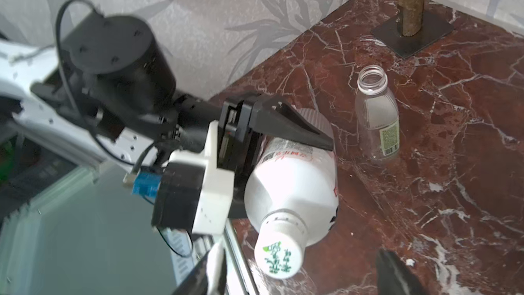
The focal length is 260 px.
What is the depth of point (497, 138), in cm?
45.5
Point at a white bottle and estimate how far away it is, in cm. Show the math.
Position in the image: (292, 184)
Endpoints: (244, 199), (333, 223)
Size in pixels = √((333 − 244)² + (223 − 199)²) = 92 px
Actual size ≈ 7.0 cm
Distance = focal length × actual size / size in pixels = 260 × 7.0 / 92 = 19.8 cm
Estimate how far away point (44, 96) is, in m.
0.254
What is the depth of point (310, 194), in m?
0.186
